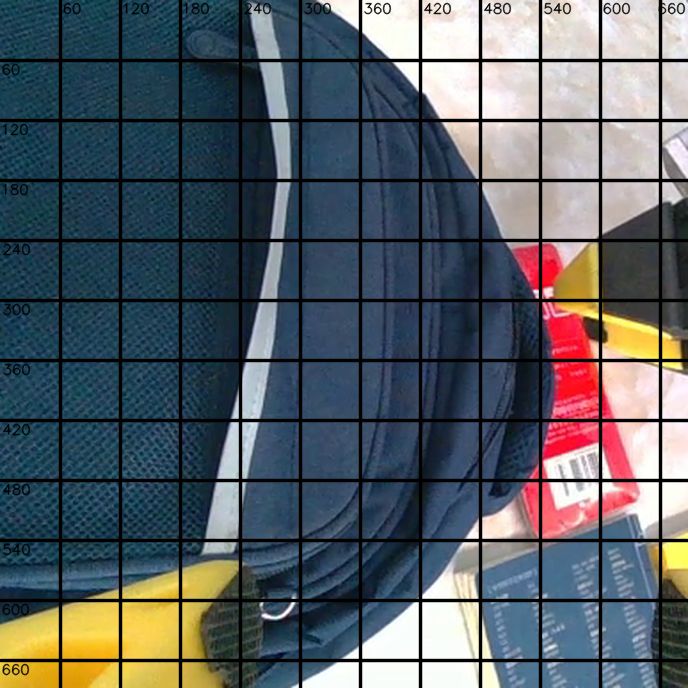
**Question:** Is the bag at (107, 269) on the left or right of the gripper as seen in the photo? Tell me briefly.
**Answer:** Left, no doubt.

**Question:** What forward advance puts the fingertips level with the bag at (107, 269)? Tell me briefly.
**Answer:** 15.4 centimeters or so.

